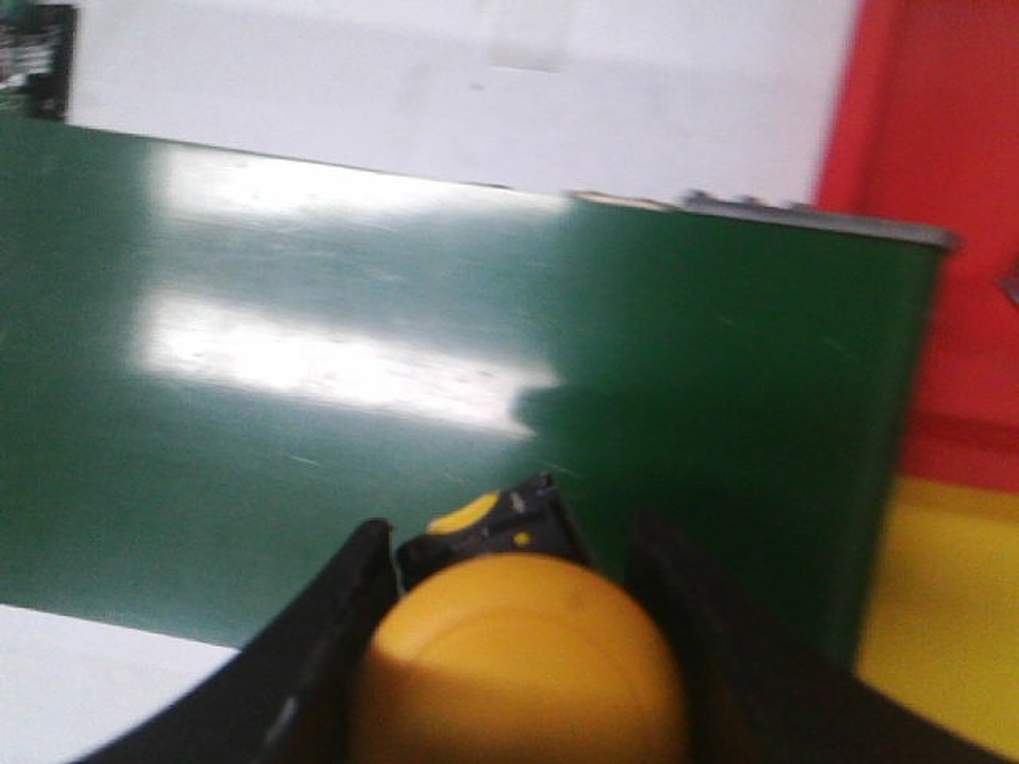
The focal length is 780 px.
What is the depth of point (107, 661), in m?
0.31
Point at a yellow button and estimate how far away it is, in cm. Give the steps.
Pixel: (526, 661)
Edge pixels: (366, 658), (671, 658)
Size in pixels = 671 - 366 = 305 px
True size ≈ 3.3 cm
Distance = focal length · true size / size in pixels = 780 · 3.3 / 305 = 8.4 cm
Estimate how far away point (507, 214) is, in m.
0.23
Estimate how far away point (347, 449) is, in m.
0.23
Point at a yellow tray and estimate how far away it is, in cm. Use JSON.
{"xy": [938, 615], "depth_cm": 27.8}
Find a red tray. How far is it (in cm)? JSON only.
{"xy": [965, 136], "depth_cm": 28.7}
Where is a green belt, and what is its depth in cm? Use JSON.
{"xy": [319, 352], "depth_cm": 23.4}
